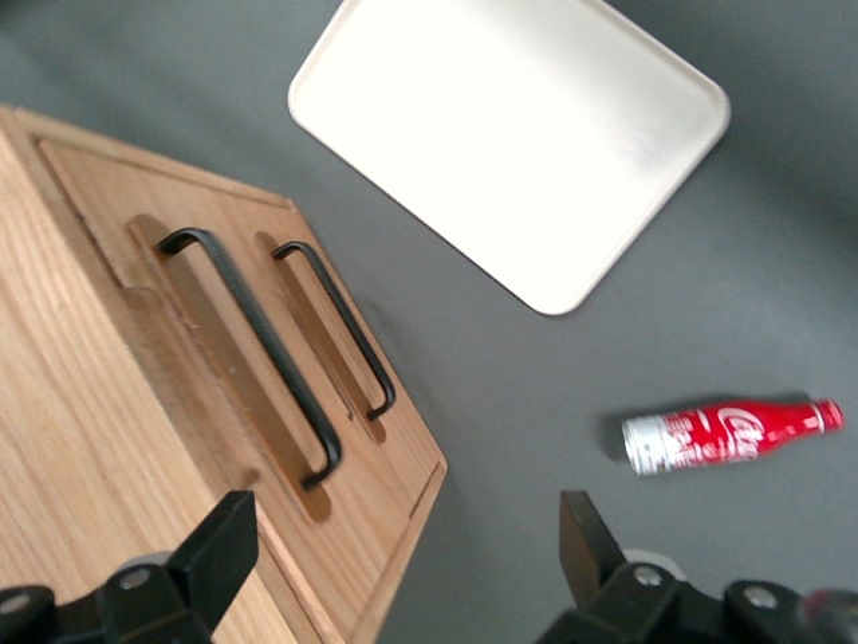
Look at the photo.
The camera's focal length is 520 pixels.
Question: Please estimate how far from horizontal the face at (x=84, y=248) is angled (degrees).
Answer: 89°.

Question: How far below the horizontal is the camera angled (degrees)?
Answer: 78°.

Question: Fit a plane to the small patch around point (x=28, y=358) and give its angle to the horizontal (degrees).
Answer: 2°.

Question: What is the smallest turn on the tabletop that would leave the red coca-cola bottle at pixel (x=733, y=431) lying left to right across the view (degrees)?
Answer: 12°.

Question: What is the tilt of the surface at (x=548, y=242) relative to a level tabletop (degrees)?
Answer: 0°.

